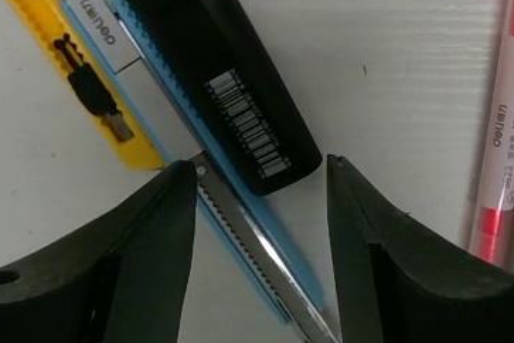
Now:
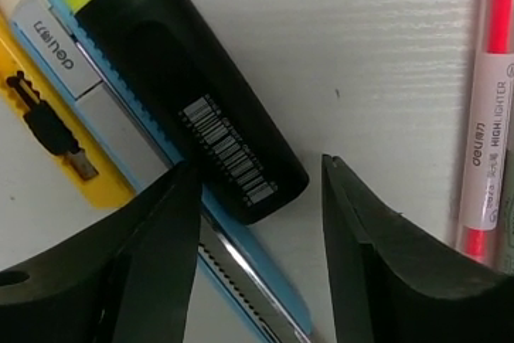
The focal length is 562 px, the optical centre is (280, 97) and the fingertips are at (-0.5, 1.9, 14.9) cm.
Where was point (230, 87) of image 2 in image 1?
[254, 63]
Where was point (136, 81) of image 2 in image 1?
[170, 53]
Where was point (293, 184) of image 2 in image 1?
[306, 162]
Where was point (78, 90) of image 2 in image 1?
[118, 65]
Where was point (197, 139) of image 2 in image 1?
[219, 110]
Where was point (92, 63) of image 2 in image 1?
[132, 39]
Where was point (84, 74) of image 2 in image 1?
[124, 50]
